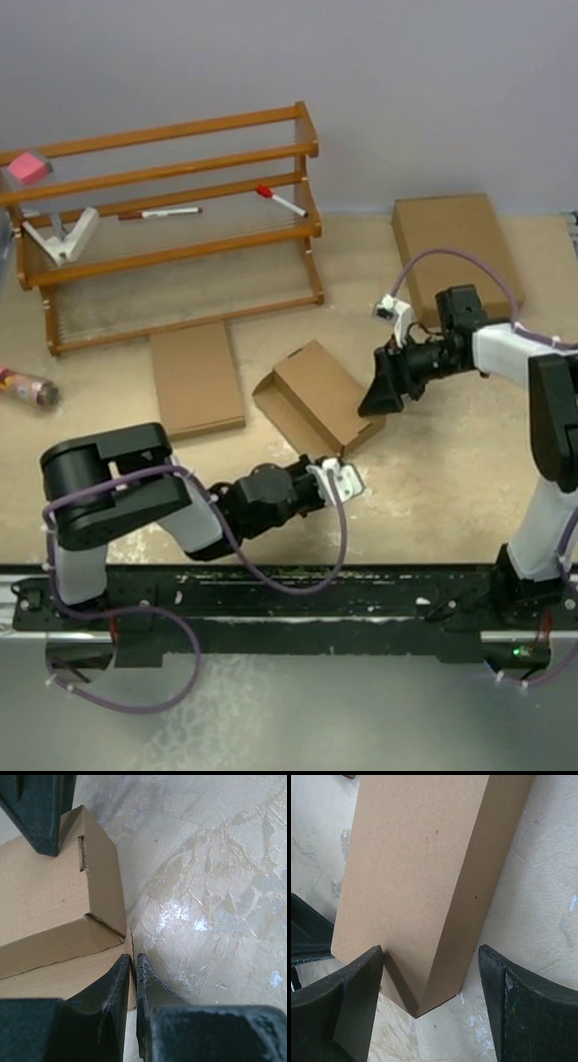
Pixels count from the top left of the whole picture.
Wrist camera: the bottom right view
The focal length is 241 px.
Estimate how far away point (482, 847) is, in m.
0.126
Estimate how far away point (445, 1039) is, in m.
0.192
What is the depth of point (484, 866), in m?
0.135
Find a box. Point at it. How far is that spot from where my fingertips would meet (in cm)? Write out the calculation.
Where the fingertips would meet: pixel (431, 950), depth ≈ 15.0 cm
Box: pixel (417, 866), depth ≈ 13.2 cm
Ahead = object depth - fingertip depth = 13.2 - 15.0 = -1.8 cm
Right of the fingertips ≈ -0.8 cm
Down from the fingertips ≈ -4.8 cm
Total distance = √(ahead² + right² + down²) = √((-1.8)² + (-0.8)² + (-4.8)²) = 5.2 cm
